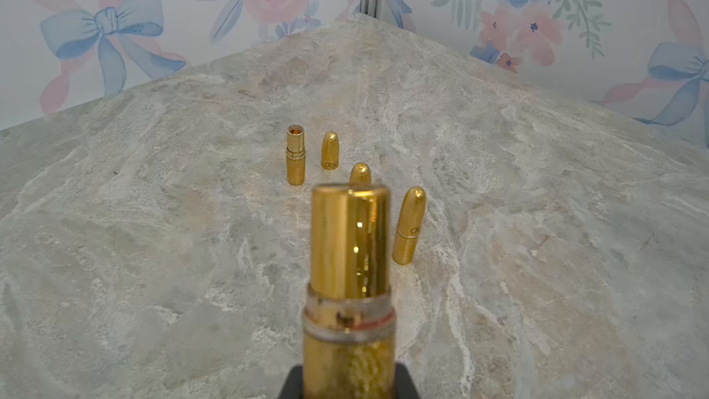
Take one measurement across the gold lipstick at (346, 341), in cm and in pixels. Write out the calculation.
Physical size ≈ 1.7 cm
Endpoints: (303, 341), (394, 341)
Size in pixels = 394 - 303 = 91 px
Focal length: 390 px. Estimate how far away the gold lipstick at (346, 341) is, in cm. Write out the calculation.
Depth = focal length · physical size / size in pixels = 390 · 1.7 / 91 = 7.3 cm
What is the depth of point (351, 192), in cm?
7.0
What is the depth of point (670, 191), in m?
0.429
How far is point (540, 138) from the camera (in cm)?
49.2
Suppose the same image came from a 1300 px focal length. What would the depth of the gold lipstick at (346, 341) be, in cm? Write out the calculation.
Depth = focal length · physical size / size in pixels = 1300 · 1.7 / 91 = 24.3 cm
